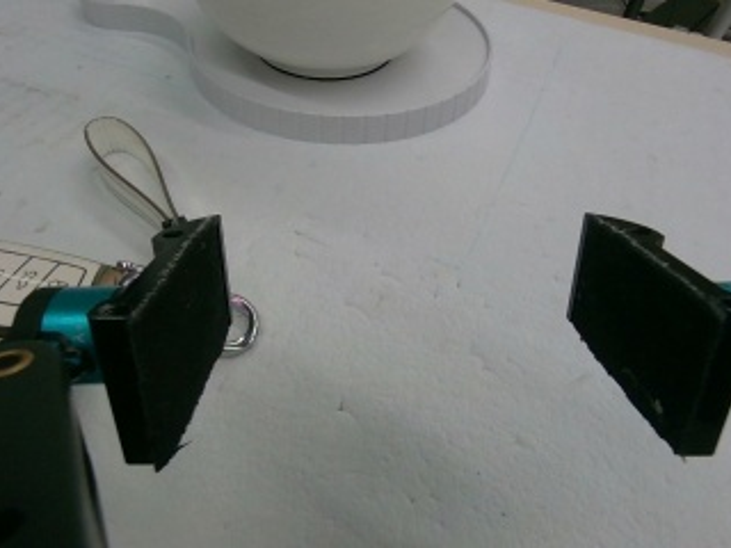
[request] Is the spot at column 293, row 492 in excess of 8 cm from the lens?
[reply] Yes.
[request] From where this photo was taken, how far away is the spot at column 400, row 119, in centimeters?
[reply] 23.2 cm.
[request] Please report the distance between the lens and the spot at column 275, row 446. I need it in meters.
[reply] 0.141 m.
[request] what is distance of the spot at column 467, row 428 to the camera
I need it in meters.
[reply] 0.147 m.
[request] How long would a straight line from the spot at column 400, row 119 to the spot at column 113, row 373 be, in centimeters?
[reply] 19.1 cm.
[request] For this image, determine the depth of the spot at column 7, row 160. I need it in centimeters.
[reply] 21.3 cm.
